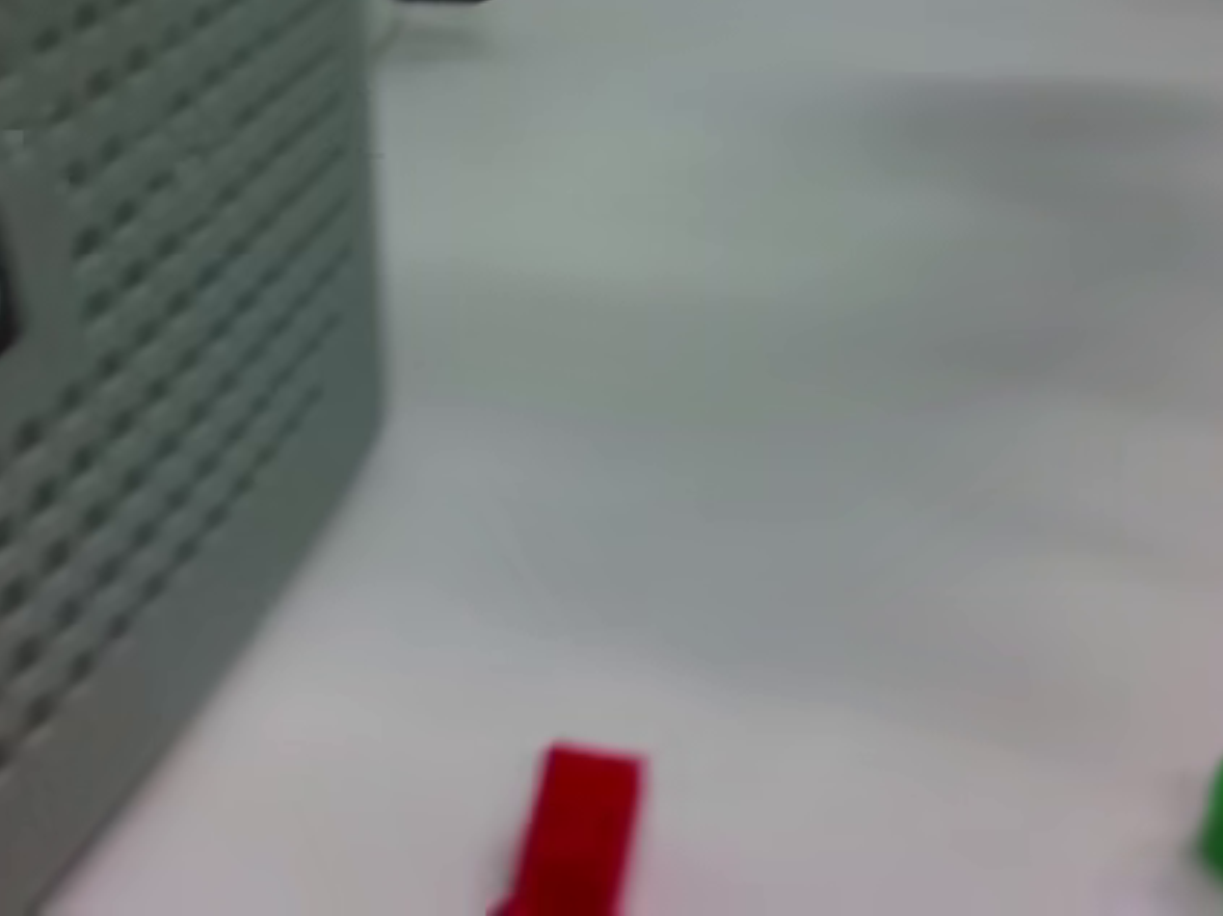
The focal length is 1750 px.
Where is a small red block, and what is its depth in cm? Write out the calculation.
Location: (576, 845)
Opposite edges: (529, 828), (627, 850)
Apparent size = √((627 - 529)² + (850 - 828)²) = 100 px
Physical size ≈ 1.5 cm
Depth = focal length × physical size / apparent size = 1750 × 1.5 / 100 = 26.2 cm
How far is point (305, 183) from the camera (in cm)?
31.0
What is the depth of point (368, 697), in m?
0.31
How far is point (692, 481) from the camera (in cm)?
36.2
